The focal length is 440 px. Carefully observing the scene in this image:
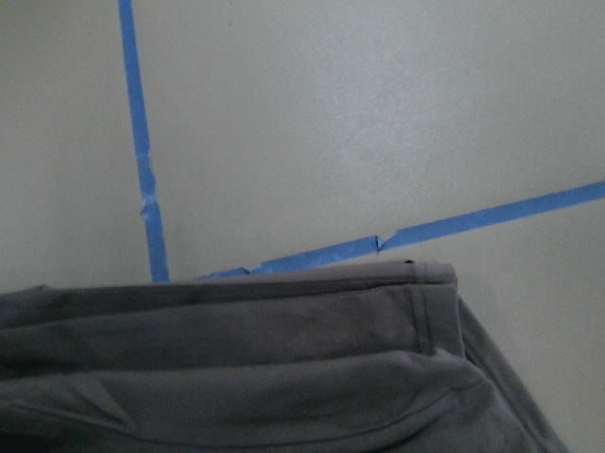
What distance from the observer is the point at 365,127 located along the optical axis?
28.0 centimetres

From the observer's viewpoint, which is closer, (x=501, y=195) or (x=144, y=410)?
(x=144, y=410)

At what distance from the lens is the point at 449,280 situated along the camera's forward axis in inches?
9.42

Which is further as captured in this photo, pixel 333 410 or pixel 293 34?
pixel 293 34

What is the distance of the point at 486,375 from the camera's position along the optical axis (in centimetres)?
22.2

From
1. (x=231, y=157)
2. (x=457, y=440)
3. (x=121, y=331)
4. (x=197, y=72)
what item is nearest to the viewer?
(x=457, y=440)

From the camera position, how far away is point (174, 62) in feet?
1.009

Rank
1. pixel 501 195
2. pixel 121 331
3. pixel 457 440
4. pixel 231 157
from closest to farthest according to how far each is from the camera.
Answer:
1. pixel 457 440
2. pixel 121 331
3. pixel 501 195
4. pixel 231 157

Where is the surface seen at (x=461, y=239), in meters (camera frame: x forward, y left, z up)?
(0.249, -0.090, -0.008)

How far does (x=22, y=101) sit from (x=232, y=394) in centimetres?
24.8

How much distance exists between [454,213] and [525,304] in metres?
0.062

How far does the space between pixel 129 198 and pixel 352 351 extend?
0.162 meters

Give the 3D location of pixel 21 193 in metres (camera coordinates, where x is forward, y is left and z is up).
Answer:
(0.276, 0.178, 0.020)

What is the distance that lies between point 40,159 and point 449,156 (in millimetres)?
262

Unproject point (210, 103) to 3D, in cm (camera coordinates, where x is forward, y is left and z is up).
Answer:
(29.3, 6.3, 8.2)

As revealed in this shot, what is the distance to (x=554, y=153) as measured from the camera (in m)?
0.265

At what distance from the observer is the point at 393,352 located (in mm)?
228

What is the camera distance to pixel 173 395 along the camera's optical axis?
0.725ft

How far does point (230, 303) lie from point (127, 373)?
63mm

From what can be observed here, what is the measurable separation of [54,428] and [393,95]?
0.271 metres

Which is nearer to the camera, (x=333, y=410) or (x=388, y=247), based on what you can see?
(x=333, y=410)

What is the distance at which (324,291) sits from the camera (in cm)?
24.0

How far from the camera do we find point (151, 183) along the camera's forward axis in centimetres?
27.3
